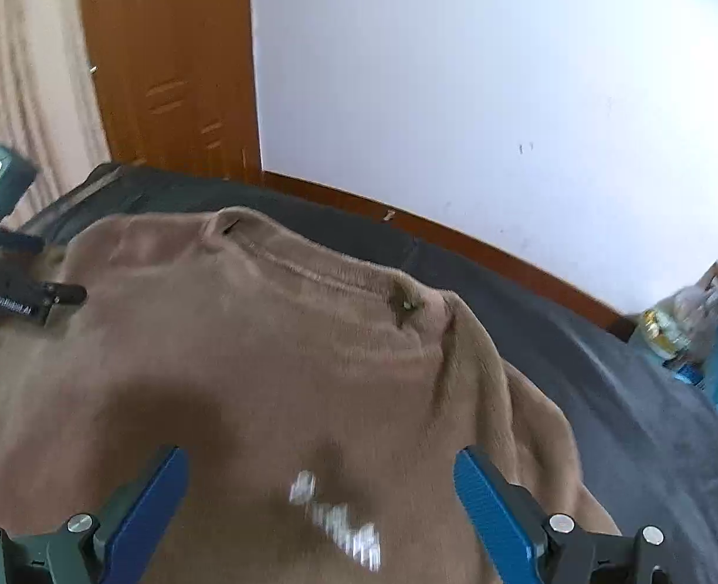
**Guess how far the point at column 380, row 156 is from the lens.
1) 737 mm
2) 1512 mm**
2

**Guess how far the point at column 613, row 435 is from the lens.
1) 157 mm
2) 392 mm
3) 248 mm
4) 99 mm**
3

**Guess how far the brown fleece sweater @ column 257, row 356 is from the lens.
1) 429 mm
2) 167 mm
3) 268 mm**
3

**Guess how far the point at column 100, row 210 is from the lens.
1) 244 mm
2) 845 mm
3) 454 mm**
3

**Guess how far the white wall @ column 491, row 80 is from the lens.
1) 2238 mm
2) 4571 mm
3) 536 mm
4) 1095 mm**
4

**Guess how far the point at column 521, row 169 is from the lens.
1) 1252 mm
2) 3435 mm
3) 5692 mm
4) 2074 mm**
1

